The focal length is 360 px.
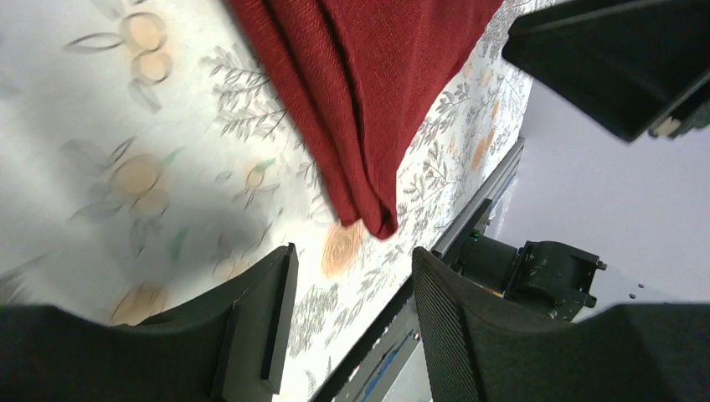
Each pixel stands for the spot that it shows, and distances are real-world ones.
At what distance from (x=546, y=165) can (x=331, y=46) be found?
662mm

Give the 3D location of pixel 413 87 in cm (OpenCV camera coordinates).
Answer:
(3.2, -6.7, 20.6)

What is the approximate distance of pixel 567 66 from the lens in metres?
0.181

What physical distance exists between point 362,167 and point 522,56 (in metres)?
0.105

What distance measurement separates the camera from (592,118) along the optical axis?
0.611 feet

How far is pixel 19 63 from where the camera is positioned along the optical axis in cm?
7.1

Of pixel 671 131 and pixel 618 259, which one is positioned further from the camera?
pixel 618 259

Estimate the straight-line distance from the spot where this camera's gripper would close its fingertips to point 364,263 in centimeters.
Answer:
9.8

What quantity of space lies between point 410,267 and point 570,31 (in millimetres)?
221

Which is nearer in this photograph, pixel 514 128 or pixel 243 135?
pixel 243 135

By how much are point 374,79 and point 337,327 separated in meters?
0.162

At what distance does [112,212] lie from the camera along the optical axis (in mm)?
95

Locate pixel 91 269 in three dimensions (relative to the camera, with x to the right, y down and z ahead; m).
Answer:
(-0.071, 0.017, 0.095)

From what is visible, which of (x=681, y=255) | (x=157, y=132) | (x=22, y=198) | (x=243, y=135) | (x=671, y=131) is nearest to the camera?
(x=22, y=198)

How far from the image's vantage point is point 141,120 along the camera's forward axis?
0.093 metres

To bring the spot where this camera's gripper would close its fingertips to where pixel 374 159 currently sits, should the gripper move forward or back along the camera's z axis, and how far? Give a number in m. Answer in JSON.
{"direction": "forward", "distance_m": 0.024}

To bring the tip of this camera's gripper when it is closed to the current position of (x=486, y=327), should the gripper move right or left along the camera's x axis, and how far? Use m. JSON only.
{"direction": "right", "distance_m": 0.025}

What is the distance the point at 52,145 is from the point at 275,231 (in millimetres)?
85

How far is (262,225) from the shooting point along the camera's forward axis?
5.76 inches

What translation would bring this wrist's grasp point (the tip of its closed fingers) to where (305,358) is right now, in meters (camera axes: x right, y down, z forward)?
(-0.029, 0.074, 0.067)

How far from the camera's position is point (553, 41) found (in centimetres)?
17.7

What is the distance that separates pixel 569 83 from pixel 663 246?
2.075ft

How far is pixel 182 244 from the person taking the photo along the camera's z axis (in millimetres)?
117

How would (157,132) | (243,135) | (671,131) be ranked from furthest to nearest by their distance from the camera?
(671,131), (243,135), (157,132)

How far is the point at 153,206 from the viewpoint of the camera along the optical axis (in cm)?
10.4

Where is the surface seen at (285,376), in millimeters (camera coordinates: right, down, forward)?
(-41, 97, 203)

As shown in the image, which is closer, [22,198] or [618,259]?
[22,198]
